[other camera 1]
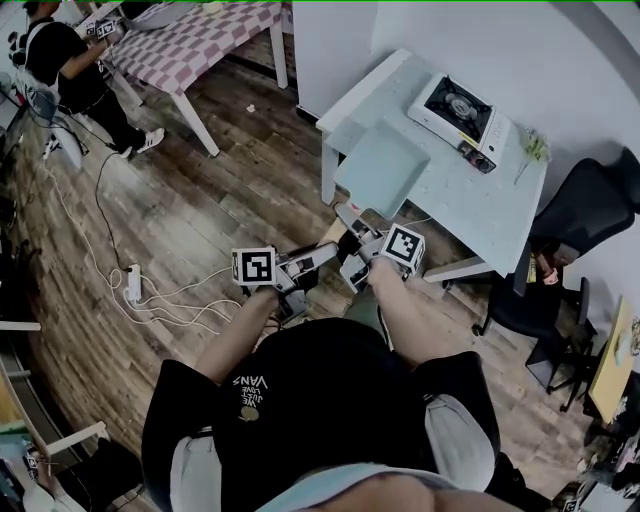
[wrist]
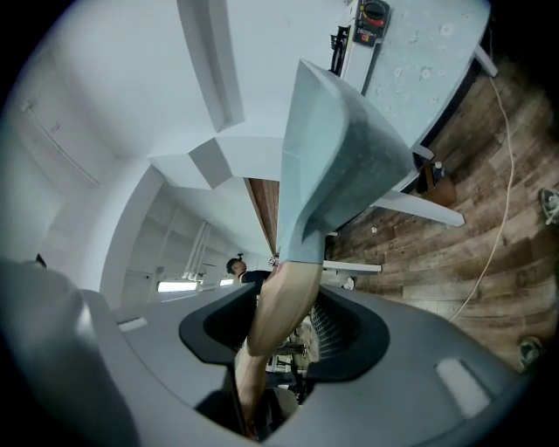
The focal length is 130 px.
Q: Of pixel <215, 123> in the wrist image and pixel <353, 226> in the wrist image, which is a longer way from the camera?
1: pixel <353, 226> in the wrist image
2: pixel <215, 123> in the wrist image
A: 1
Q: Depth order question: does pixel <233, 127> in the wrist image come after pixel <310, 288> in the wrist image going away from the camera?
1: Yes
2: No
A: 1
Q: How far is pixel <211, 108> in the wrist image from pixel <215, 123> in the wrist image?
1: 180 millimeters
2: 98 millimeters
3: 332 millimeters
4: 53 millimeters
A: 2
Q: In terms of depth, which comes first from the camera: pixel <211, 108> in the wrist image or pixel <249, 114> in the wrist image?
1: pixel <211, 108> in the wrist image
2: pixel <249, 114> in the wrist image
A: 1
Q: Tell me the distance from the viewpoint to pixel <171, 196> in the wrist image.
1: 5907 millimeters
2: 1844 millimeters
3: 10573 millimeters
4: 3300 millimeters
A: 2
